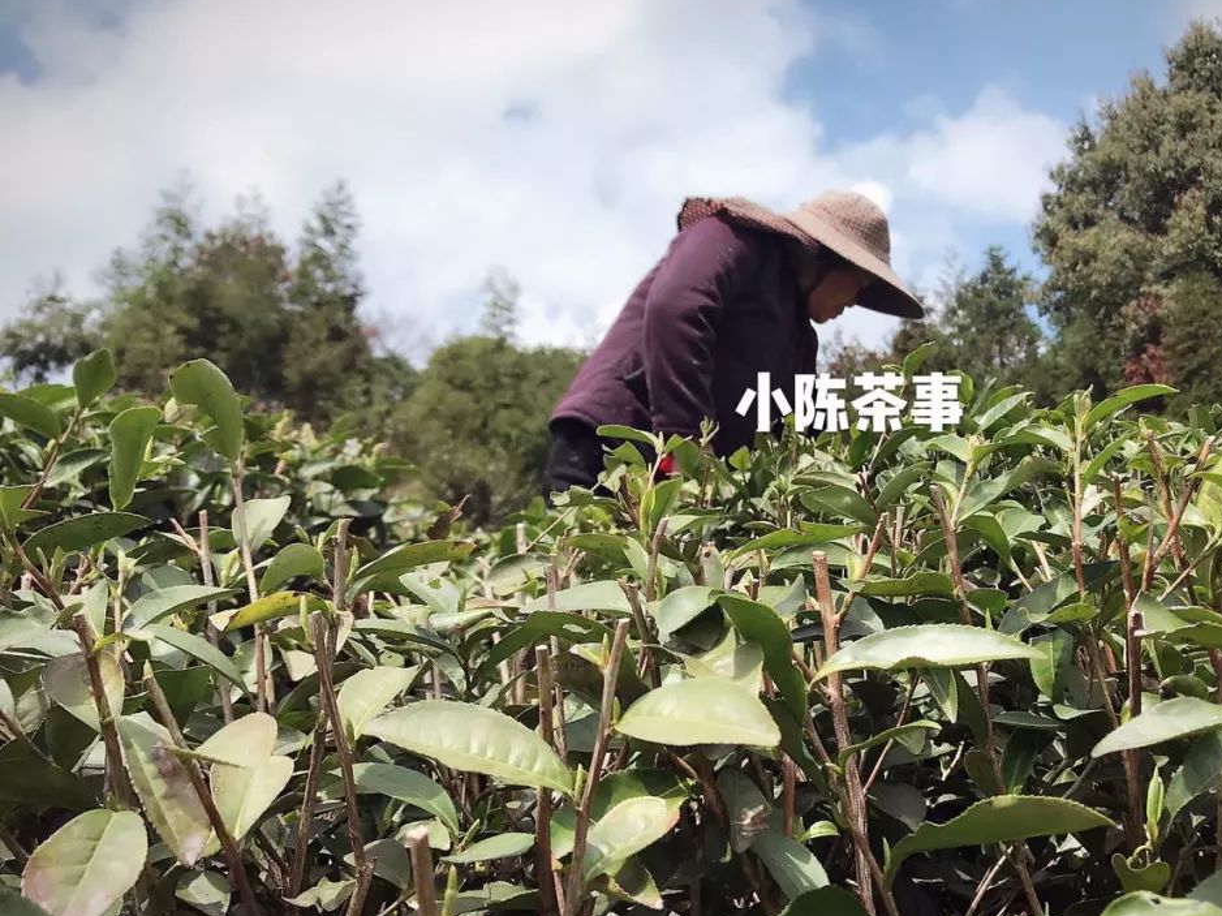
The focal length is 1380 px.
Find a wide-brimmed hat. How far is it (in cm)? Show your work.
Pixel: (827, 232)
Endpoints: (689, 198), (920, 302)
Span in pixels = sqrt((920 - 689)**2 + (302 - 198)**2) = 253 px
Physical span ~ 46.2 cm
Distance = focal length * physical span / span in pixels = 1380 * 46.2 / 253 = 252.0 cm
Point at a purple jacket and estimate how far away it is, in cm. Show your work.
Pixel: (701, 338)
Endpoints: (594, 425), (788, 261)
Span in pixels = sqrt((788 - 594)**2 + (425 - 261)**2) = 254 px
Physical span ~ 42.8 cm
Distance = focal length * physical span / span in pixels = 1380 * 42.8 / 254 = 232.5 cm
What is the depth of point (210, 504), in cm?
171.6
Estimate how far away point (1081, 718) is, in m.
1.014
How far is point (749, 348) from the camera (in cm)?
236.1
